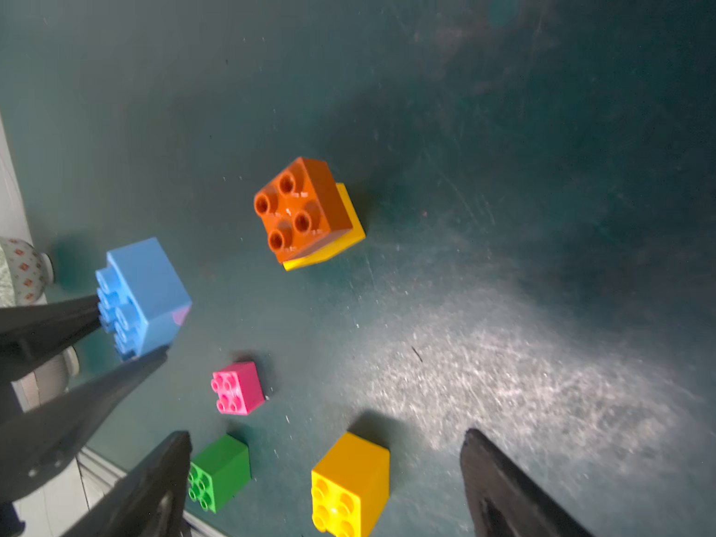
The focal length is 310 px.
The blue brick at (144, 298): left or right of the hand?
Relative to the gripper, the blue brick at (144, 298) is on the left.
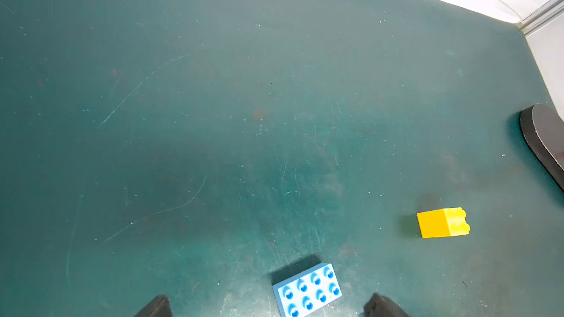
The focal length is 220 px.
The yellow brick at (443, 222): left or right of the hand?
Relative to the gripper, the yellow brick at (443, 222) is on the right.
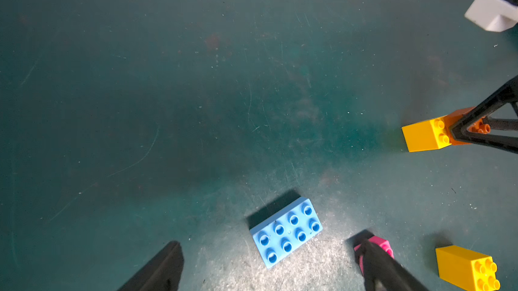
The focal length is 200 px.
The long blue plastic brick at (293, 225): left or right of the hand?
Relative to the gripper, the long blue plastic brick at (293, 225) is on the right.
